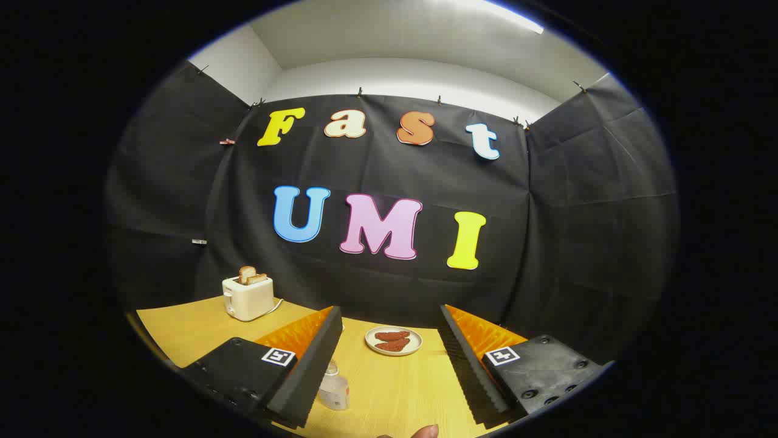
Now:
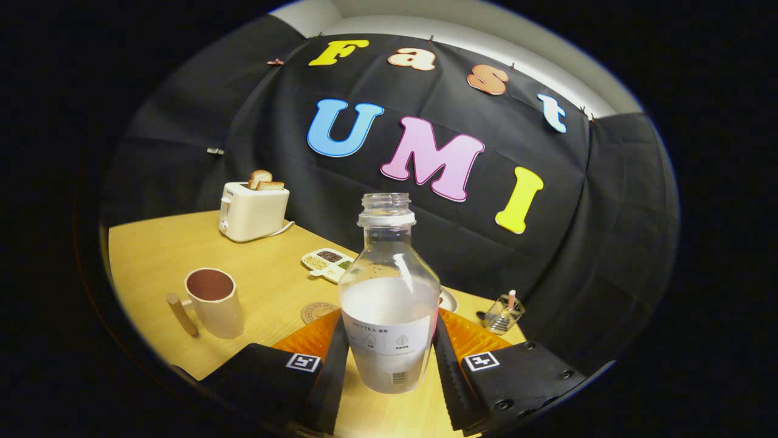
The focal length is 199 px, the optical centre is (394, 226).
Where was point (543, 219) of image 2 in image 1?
[494, 248]
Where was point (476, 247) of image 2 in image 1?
[439, 291]
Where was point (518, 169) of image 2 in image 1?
[457, 214]
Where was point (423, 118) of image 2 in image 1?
[364, 193]
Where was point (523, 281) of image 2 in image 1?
[494, 307]
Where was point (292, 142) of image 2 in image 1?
[262, 232]
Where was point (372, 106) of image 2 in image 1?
[320, 189]
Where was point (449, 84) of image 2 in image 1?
[381, 146]
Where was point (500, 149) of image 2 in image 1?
[437, 201]
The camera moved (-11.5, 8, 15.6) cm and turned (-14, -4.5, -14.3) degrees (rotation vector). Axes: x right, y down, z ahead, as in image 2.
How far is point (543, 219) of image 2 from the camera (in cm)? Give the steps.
Same point in image 1: (494, 248)
Lens distortion: too large to triangulate
Depth by eye ≈ 68.0 cm
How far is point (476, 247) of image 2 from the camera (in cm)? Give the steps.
Same point in image 1: (439, 291)
Lens distortion: too large to triangulate
Depth by eye ≈ 73.6 cm
